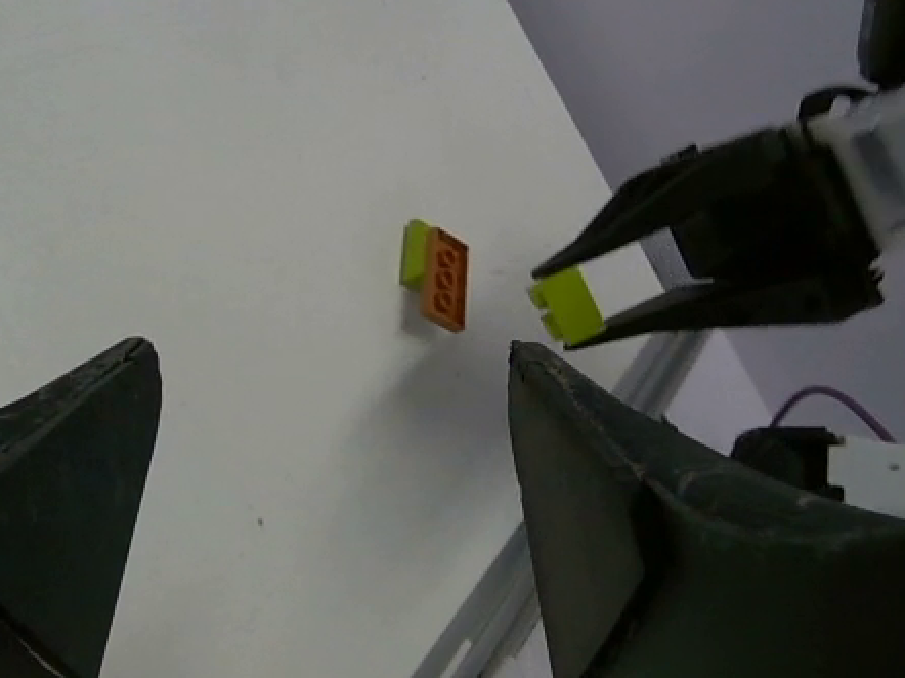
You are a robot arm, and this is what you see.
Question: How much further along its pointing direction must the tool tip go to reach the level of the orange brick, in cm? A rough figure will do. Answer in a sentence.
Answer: Moving straight along its axis, the tool tip reaches the level of the orange brick after 26 centimeters.

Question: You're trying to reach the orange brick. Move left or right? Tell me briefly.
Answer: The orange brick lies to the gripper's right.

